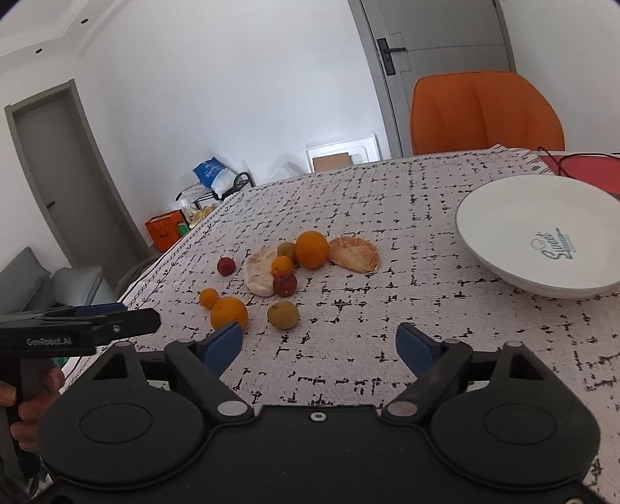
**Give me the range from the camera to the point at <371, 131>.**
around 1.636 m

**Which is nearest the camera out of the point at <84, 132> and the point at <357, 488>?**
the point at <357, 488>

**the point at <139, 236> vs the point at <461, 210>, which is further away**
the point at <139, 236>

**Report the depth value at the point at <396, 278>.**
around 0.269 m

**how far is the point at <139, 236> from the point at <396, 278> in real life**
around 2.874 m

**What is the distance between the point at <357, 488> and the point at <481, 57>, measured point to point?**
around 1.865 m

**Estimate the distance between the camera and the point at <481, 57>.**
around 1.161 m

